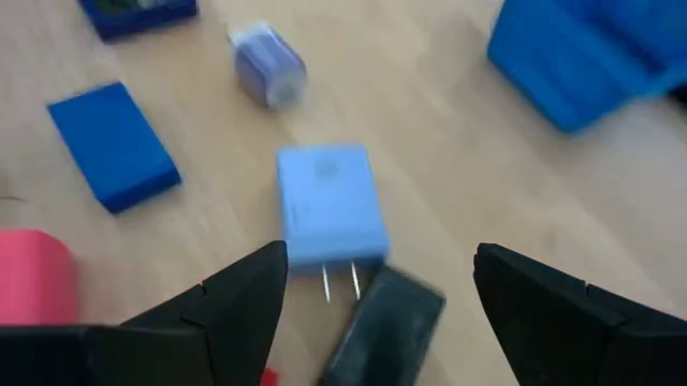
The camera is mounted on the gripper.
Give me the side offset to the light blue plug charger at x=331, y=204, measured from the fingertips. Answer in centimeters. left: 1.7
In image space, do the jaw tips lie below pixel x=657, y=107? yes
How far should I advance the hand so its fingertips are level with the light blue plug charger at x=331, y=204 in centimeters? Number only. 4.3
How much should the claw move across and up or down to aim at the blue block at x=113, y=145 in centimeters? left: 11.5, up: 2.2
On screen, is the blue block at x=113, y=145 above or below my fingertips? above
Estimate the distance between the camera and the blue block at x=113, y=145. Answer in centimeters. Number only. 15.4
